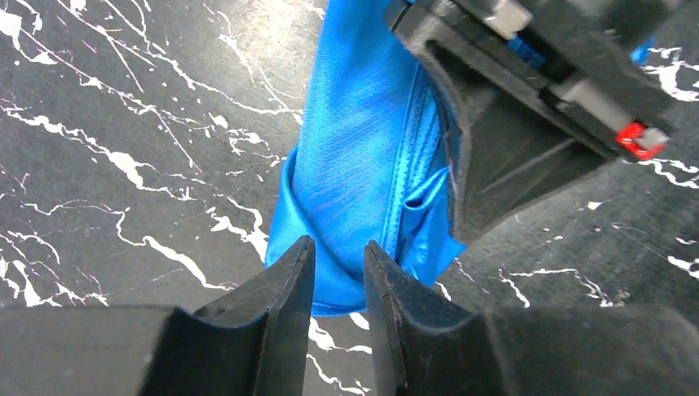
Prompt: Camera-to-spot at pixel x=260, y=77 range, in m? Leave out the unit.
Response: 0.204

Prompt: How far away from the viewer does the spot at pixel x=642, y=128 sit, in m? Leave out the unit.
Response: 0.121

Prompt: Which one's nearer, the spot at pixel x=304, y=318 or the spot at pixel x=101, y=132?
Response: spot at pixel x=304, y=318

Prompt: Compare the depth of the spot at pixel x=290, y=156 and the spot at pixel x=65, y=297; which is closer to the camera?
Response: spot at pixel x=290, y=156

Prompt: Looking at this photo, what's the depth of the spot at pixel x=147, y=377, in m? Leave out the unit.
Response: 0.031

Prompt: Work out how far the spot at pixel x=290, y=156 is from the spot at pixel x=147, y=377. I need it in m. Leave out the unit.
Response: 0.178

